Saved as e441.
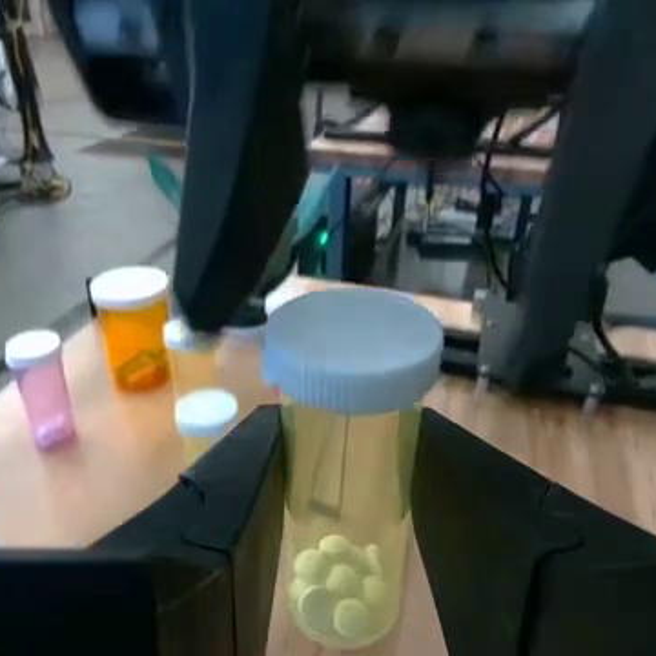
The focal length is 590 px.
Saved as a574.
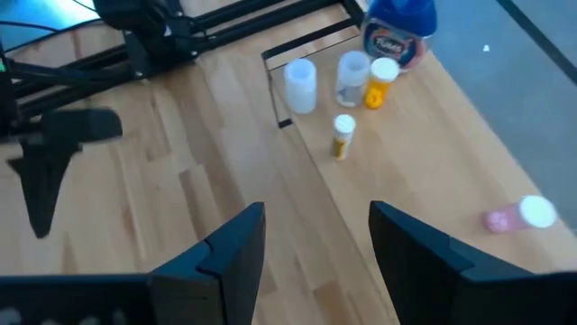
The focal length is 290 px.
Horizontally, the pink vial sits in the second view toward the right.
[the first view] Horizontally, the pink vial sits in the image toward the left.
